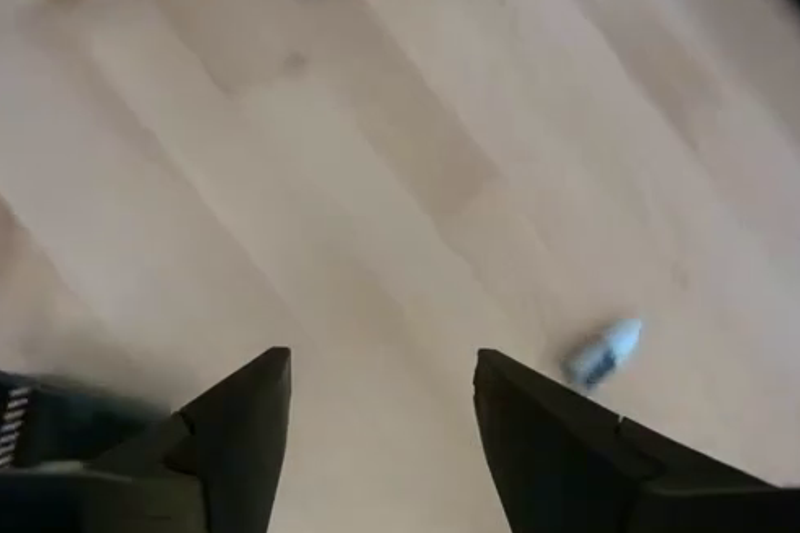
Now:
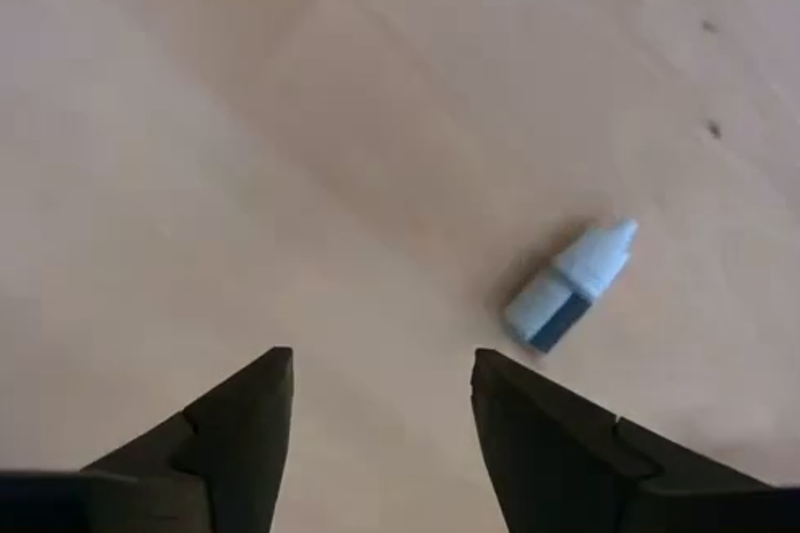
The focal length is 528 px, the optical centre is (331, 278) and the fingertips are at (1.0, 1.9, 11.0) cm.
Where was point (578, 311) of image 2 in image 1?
[606, 368]
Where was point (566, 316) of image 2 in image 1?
[601, 371]
